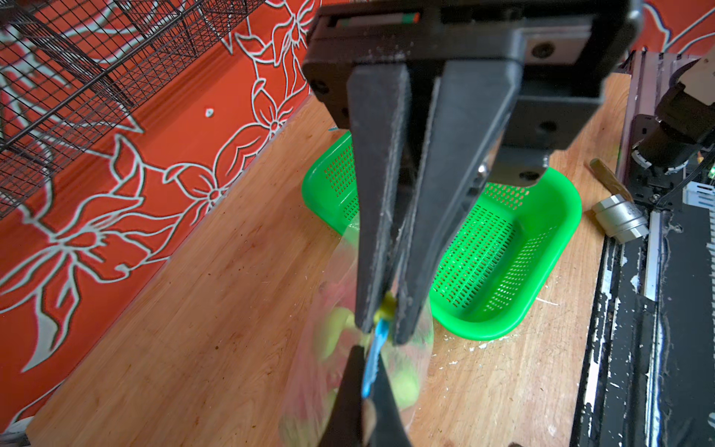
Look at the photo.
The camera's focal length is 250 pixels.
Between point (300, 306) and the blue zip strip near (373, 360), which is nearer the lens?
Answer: blue zip strip near (373, 360)
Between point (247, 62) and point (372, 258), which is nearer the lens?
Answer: point (372, 258)
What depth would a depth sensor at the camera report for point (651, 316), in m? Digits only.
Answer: 0.338
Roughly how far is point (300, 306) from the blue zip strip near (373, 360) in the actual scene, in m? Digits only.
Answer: 0.381
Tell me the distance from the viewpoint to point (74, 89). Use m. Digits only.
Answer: 0.352
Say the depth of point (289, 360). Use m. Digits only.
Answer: 0.393
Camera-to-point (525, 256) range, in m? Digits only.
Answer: 0.367
